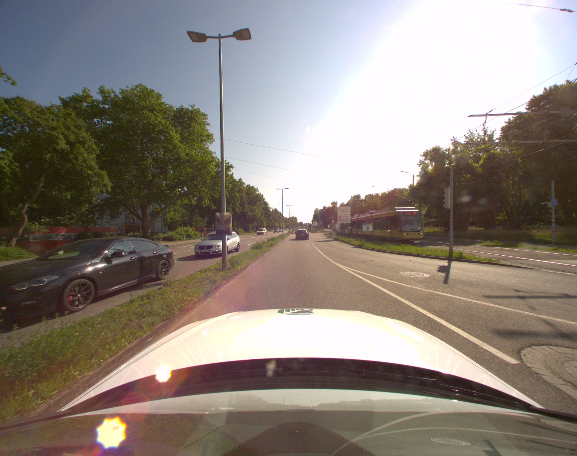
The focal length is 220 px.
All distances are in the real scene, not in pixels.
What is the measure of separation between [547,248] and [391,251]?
29.8 feet

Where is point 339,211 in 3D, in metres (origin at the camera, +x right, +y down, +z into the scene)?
(6.79, -2.19, 31.01)

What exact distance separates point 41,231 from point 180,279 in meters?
17.5

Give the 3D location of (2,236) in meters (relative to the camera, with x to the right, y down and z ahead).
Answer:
(-23.13, 0.74, 17.20)

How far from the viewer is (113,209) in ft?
94.4

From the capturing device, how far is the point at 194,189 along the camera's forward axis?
3201cm

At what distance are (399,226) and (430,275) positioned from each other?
1370cm

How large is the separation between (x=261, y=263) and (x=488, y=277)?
25.8 ft

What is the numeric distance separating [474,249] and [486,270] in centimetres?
786

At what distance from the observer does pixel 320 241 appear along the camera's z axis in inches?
1030

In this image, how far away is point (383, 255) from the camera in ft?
39.8

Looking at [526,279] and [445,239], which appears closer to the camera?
[526,279]

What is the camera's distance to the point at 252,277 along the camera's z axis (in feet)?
22.6

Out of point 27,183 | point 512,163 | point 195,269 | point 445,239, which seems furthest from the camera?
point 512,163

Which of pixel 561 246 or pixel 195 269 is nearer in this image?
pixel 195 269

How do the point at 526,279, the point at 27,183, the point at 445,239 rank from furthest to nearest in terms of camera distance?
the point at 445,239 → the point at 27,183 → the point at 526,279

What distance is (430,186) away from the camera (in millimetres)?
36046

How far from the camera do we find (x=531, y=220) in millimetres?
41050

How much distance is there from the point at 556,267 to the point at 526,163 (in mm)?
37985

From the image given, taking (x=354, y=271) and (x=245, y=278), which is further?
(x=354, y=271)

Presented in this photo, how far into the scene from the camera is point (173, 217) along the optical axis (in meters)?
39.0

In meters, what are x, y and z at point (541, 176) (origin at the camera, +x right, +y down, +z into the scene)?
(31.47, -6.22, 27.33)

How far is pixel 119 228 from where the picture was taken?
5705 centimetres
